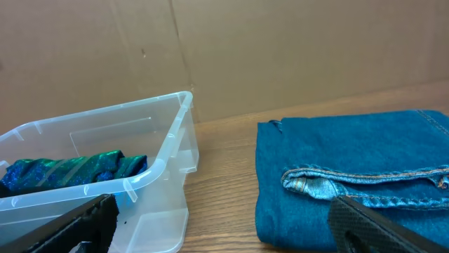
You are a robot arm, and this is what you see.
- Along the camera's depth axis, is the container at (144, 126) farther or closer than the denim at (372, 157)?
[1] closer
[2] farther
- 2
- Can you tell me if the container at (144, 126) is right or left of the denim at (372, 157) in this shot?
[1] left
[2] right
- 1
